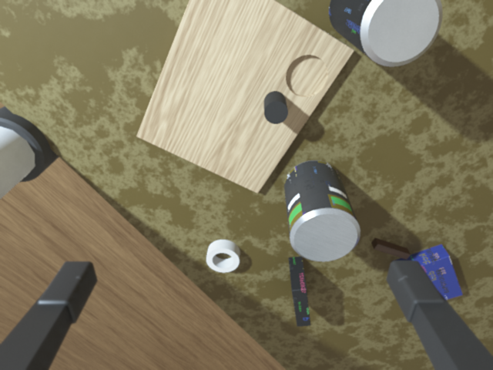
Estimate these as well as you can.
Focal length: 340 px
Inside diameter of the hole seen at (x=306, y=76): 4.5 centimetres
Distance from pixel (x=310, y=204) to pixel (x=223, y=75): 16.7 centimetres
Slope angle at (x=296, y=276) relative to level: 90 degrees
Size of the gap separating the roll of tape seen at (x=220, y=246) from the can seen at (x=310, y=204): 11.4 centimetres
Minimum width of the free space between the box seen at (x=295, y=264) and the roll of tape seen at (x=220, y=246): 7.5 centimetres
